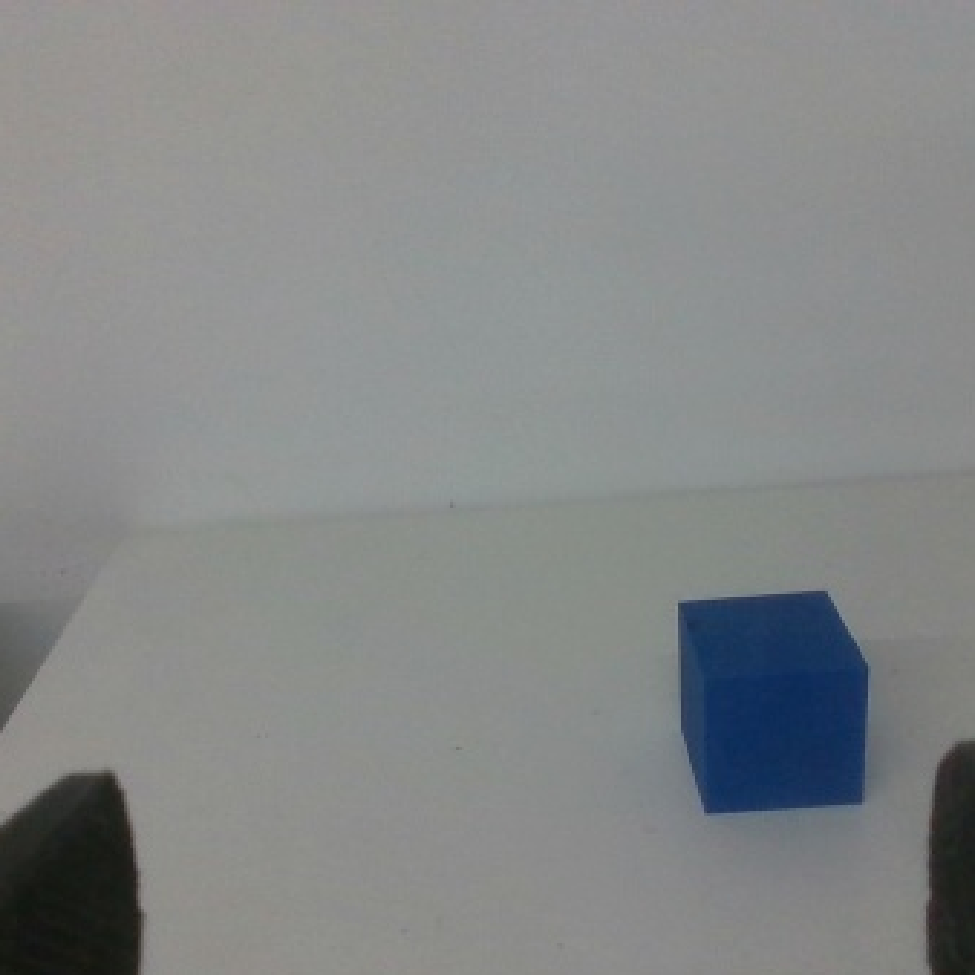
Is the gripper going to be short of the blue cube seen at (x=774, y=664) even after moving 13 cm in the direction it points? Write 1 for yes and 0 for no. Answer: 1
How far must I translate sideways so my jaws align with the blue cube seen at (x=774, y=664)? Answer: right by 0.082 m
